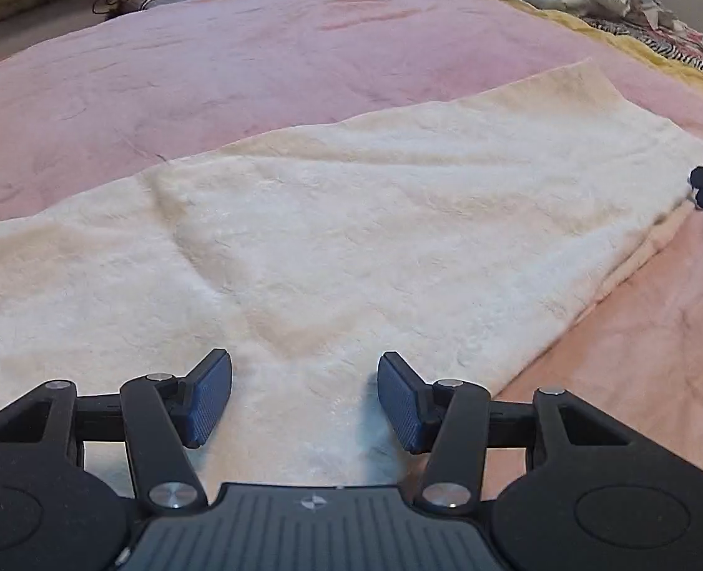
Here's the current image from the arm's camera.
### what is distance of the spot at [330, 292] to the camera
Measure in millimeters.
~178 millimeters

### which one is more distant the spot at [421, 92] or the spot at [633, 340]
the spot at [421, 92]

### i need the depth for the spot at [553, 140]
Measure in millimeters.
~291 millimeters

